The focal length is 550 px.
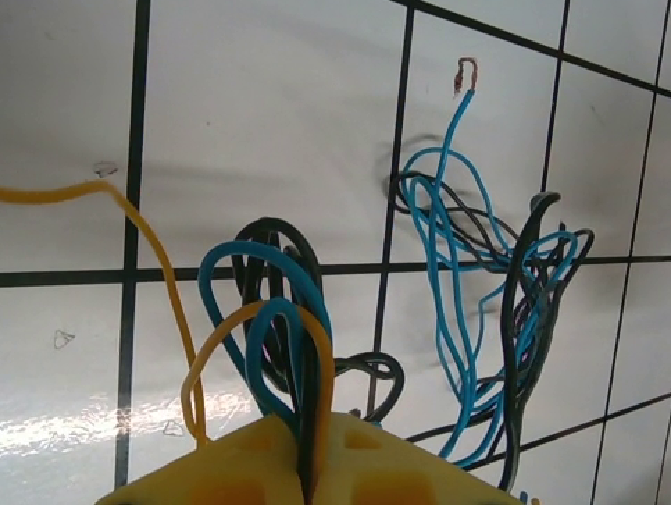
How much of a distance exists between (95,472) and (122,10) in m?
0.131

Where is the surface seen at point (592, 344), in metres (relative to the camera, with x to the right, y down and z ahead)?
(0.148, 0.053, 0.328)

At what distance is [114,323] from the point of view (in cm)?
15.5

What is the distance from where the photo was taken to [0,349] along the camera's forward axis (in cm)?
13.7

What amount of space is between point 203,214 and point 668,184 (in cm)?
31.6

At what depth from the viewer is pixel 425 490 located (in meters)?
0.070

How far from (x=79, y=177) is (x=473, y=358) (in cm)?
18.2

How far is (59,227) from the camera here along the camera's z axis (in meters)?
0.141

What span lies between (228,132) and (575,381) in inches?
10.08

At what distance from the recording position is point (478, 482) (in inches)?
2.81

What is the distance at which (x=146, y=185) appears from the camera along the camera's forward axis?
0.505 ft

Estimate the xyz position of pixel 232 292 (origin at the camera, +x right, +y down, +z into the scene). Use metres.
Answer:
(-0.033, 0.013, 0.177)

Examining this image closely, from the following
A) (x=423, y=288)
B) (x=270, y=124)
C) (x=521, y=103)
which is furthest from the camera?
(x=521, y=103)

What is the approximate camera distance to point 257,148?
0.174 m

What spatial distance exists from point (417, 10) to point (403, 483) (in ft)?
0.596

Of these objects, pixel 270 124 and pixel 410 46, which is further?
pixel 410 46

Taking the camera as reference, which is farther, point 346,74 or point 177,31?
point 346,74

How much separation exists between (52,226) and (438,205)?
14.3 cm

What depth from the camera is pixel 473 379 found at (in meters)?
0.250

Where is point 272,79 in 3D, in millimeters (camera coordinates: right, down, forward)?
(-20, -55, 174)

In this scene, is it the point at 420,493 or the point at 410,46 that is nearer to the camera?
the point at 420,493

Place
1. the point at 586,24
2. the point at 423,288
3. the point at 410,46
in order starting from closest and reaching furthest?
the point at 410,46, the point at 423,288, the point at 586,24

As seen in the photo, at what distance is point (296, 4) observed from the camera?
174mm
